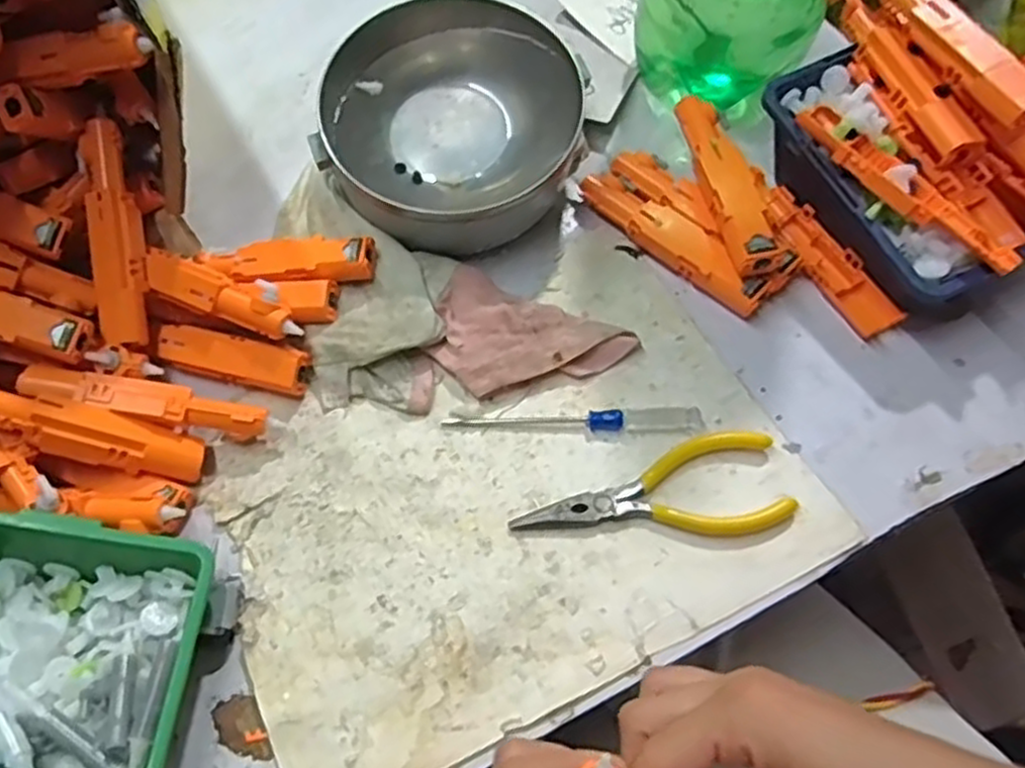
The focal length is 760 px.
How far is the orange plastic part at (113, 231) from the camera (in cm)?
40.6
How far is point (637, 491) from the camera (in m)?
0.358
